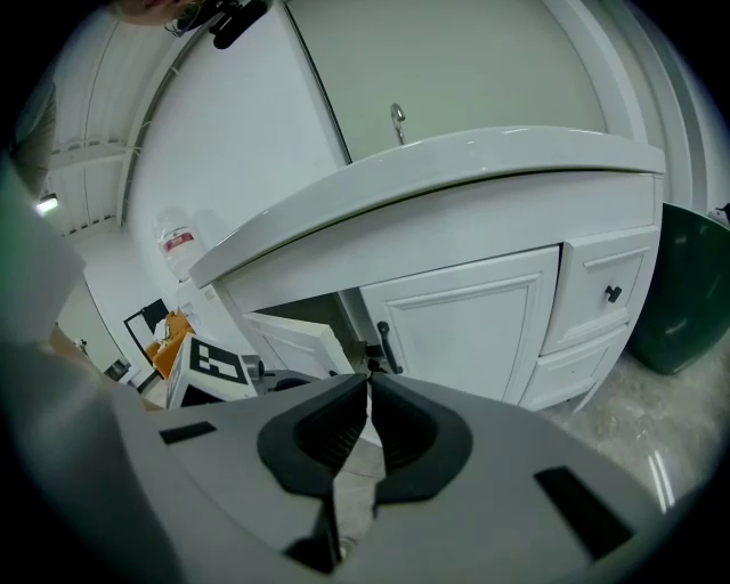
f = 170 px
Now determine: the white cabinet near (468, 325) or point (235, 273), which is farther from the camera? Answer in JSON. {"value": "point (235, 273)"}
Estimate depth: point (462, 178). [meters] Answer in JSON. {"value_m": 0.139}
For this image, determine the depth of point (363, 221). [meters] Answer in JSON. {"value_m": 0.194}
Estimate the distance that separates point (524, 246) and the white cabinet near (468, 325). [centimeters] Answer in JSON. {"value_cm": 13.6}
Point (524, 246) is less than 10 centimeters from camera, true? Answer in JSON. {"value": false}
